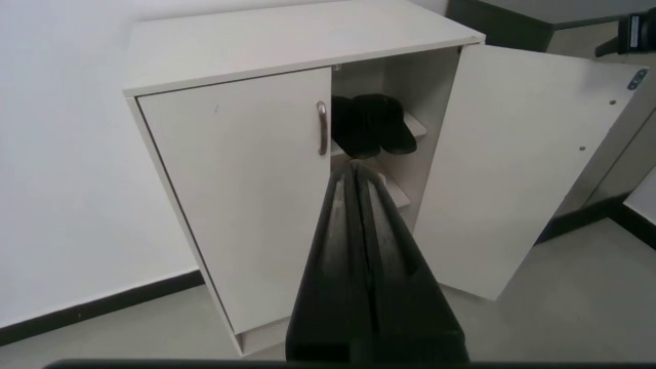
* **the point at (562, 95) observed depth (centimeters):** 52.0
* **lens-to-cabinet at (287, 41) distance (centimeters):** 48.0
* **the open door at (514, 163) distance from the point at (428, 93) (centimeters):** 20.7
